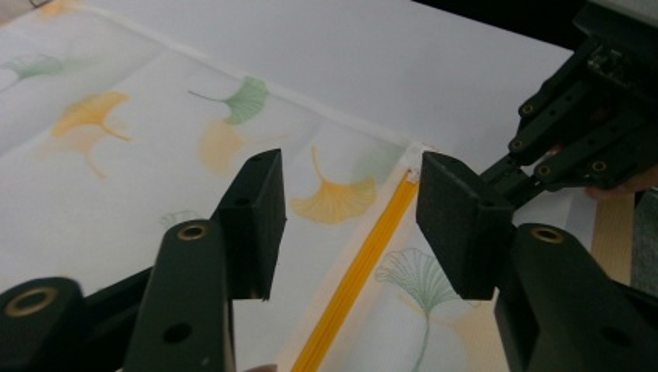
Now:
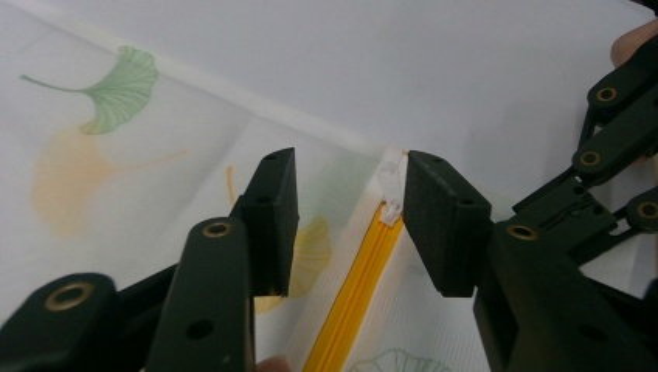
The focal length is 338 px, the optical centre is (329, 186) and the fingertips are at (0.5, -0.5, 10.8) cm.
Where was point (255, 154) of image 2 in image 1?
[328, 140]
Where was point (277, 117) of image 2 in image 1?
[341, 120]
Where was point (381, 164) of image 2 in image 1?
[408, 148]
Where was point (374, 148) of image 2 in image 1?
[403, 140]
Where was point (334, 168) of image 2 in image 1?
[377, 151]
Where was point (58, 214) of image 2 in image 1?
[216, 163]
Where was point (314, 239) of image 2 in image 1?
[365, 188]
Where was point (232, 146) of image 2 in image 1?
[314, 135]
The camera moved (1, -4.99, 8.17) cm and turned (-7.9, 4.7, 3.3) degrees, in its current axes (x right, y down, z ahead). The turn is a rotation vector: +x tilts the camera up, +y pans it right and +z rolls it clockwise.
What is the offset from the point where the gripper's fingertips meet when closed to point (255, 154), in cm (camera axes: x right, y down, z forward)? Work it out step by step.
Match in image 1: (328, 140)
Lens distortion: small
With the camera's turn undone = (328, 140) rotated by (7.9, -4.7, -3.3) degrees = (296, 92)
Disparity in y = 92 - 154 = -62 px
Pixels from centre = 92 - 186 = -94 px
Depth = (focal length × move down - pixels from centre × move ahead) / disparity = (338 × (-4.99) - (-94) × 8.17) / (-62) = (-1686.62 - (-767.98)) / (-62) = -918.64 / (-62) = 14.8 cm
Right of the camera = (x - centre x) × depth / focal length = (255 - 329) × 14.8 / 338 = -3.2 cm
Down from the camera = (y - centre y) × depth / focal length = (154 - 186) × 14.8 / 338 = -1.4 cm
From the fingertips = (right, down, depth) - fingertips = (-3.2, -1.4, 14.8) - (0.5, -0.5, 10.8) = (-3.7, -0.9, 4.0) cm
Between the fingers? no
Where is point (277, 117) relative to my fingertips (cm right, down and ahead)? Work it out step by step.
Match in image 1: (341, 120)
Lens distortion: small
With the camera's turn undone = (341, 120) rotated by (7.9, -4.7, -3.3) degrees = (308, 70)
Disparity in y = 70 - 117 = -47 px
Pixels from centre = 70 - 186 = -116 px
Depth = (focal length × move down - pixels from centre × move ahead) / disparity = (338 × (-4.99) - (-116) × 8.17) / (-47) = (-1686.62 - (-947.72)) / (-47) = -738.9 / (-47) = 15.7 cm
Right of the camera = (x - centre x) × depth / focal length = (277 - 329) × 15.7 / 338 = -2.4 cm
Down from the camera = (y - centre y) × depth / focal length = (117 - 186) × 15.7 / 338 = -3.2 cm
From the fingertips = (right, down, depth) - fingertips = (-2.4, -3.2, 15.7) - (0.5, -0.5, 10.8) = (-2.9, -2.7, 4.9) cm
Between the fingers? no
